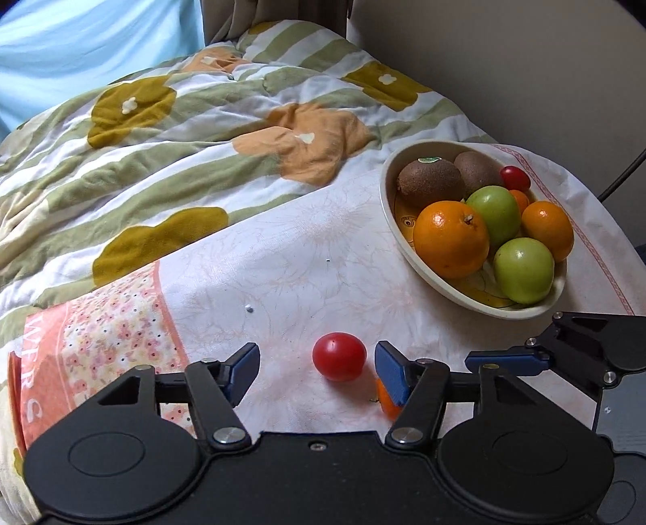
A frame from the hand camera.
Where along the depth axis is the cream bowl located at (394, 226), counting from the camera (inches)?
Roughly 8.4 inches.
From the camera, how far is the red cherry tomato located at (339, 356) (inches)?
It's 7.0 inches away.
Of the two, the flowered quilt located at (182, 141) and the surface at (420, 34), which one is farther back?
The surface at (420, 34) sits farther back.
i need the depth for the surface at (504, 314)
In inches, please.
7.3 inches, roughly.
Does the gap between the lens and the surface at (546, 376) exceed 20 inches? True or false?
false
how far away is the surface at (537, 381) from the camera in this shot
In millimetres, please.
It's about 197 millimetres away.
